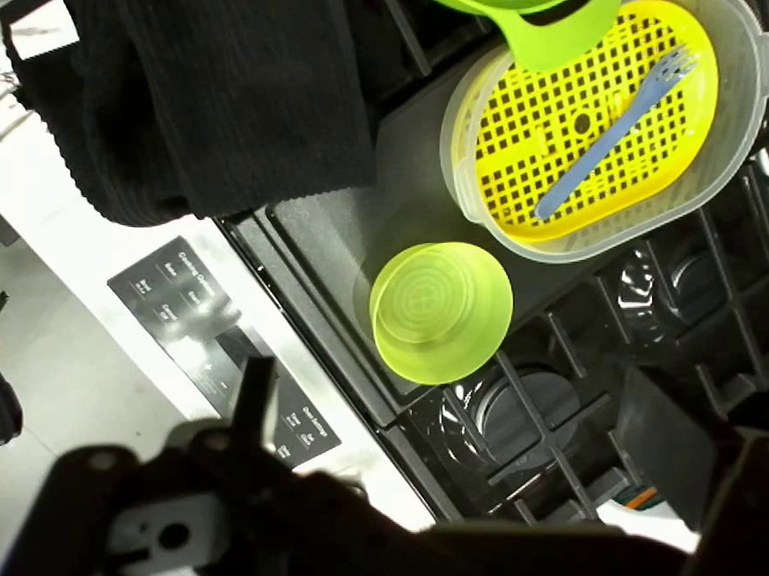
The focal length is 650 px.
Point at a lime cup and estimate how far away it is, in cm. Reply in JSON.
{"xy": [441, 308], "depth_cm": 55.3}
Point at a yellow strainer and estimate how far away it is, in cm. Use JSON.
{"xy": [511, 151], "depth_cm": 50.1}
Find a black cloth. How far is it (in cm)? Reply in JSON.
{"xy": [230, 105], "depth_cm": 37.2}
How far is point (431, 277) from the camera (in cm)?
53.8
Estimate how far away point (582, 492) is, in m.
0.71
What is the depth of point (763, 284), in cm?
67.3
